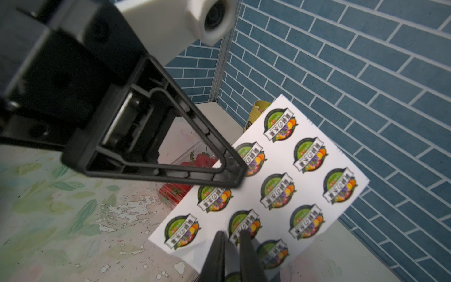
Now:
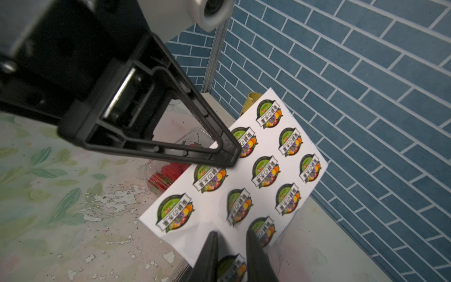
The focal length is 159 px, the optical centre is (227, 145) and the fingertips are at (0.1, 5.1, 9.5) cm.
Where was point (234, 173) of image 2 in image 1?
[240, 194]
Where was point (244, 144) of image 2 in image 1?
[251, 161]
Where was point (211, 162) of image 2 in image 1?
[214, 184]
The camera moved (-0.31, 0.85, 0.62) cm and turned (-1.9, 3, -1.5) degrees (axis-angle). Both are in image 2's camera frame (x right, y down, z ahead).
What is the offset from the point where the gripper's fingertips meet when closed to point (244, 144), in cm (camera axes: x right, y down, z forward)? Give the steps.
Match in image 1: (251, 161)
Lens distortion: small
With the camera's turn undone = (251, 161) rotated by (1.9, -3, 1.5) degrees = (242, 156)
Shift in y = 156 - 144 = 12 px
Pixels from centre = 156 - 145 = 11 px
Depth = (focal length * move down - pixels from centre * move ahead) / shift = (159 * 0.85 - 11 * 0.62) / 12 = (135.15 - 6.82) / 12 = 128.33 / 12 = 10.7 cm
Right of the camera = (x - centre x) * depth / focal length = (244 - 227) * 10.7 / 159 = 1.1 cm
Down from the camera = (y - centre y) * depth / focal length = (144 - 145) * 10.7 / 159 = -0.1 cm
From the fingertips = (right, down, depth) - fingertips = (1.1, -0.1, 10.7) - (0.1, 5.1, 9.5) = (1.0, -5.2, 1.2) cm
Between the fingers? no
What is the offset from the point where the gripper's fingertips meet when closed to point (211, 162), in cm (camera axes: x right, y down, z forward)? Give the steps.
Match in image 1: (214, 184)
Lens distortion: small, but non-square pixels can throw off triangulation
Depth by eye ~ 9.9 cm
Right of the camera = (x - centre x) * depth / focal length = (211 - 227) * 9.9 / 159 = -1.0 cm
Down from the camera = (y - centre y) * depth / focal length = (162 - 145) * 9.9 / 159 = 1.1 cm
From the fingertips = (right, down, depth) - fingertips = (-1.0, 1.1, 9.9) - (0.1, 5.1, 9.5) = (-1.1, -4.0, 0.4) cm
Between the fingers? no
